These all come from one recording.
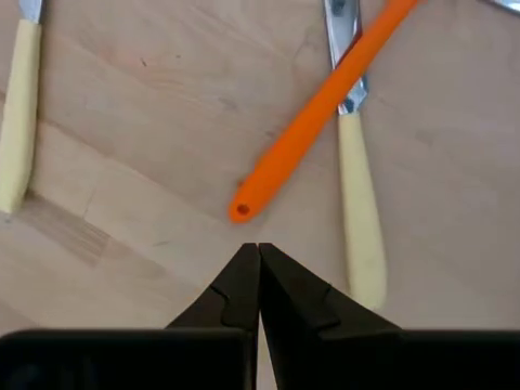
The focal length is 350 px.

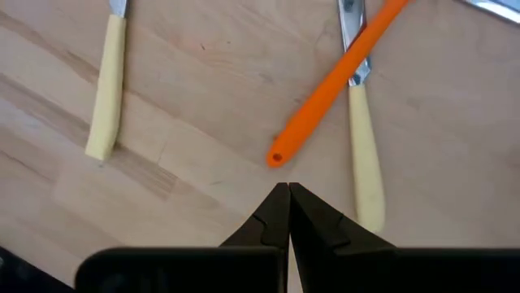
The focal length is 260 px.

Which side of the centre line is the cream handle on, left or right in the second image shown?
Left
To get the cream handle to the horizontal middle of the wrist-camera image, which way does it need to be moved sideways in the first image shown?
Right
